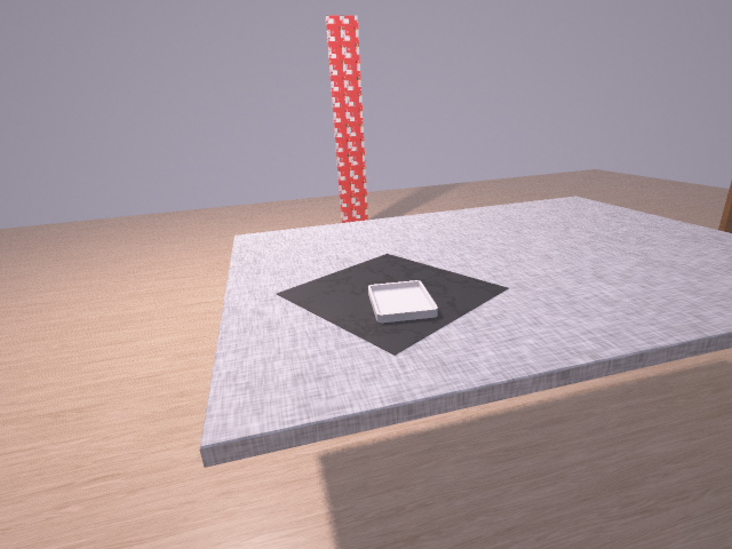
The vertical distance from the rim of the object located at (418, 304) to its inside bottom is 10 mm.
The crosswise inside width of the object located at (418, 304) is 90 mm.
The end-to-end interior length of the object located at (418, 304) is 115 mm.
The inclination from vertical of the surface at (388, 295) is 90 degrees.
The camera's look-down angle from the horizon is 21 degrees.
